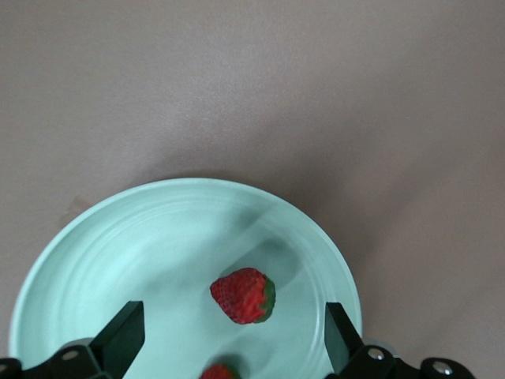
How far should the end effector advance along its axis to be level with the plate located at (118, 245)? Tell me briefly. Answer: Roughly 1.5cm.
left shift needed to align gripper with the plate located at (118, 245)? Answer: yes
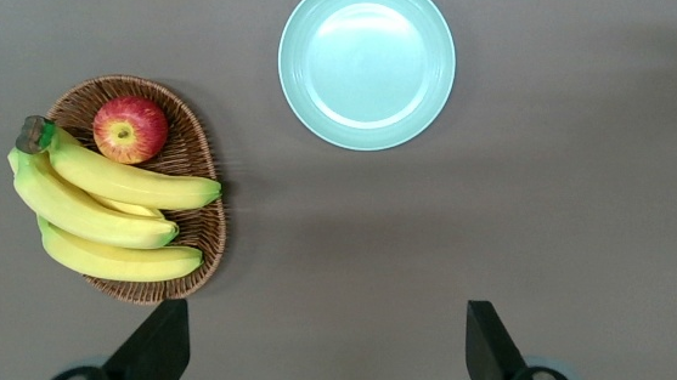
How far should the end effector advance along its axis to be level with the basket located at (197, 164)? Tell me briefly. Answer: Roughly 38.5cm.
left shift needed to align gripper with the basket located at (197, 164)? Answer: yes
